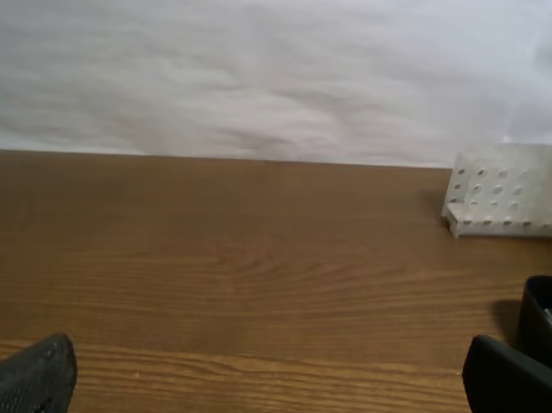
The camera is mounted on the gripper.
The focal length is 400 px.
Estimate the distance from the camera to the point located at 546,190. 43.5 cm.
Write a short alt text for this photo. Wooden tabletop with a white perforated bracket
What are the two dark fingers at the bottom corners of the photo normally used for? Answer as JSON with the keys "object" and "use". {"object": "gripper fingers", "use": "grasping and holding objects"}
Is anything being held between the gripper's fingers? No, there is nothing between the gripper's fingers.
